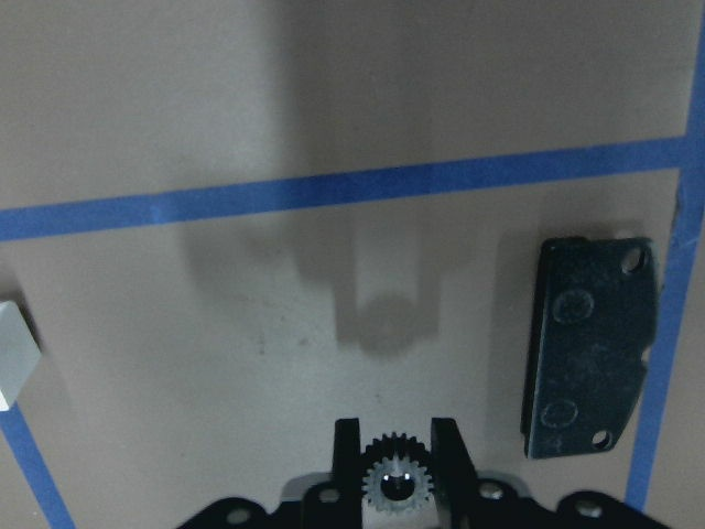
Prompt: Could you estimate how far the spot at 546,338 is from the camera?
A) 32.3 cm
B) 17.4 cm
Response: B

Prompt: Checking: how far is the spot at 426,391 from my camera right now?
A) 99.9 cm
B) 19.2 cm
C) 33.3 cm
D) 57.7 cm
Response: B

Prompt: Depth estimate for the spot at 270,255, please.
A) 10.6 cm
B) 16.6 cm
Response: B

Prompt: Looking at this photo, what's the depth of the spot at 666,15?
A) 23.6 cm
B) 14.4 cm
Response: B

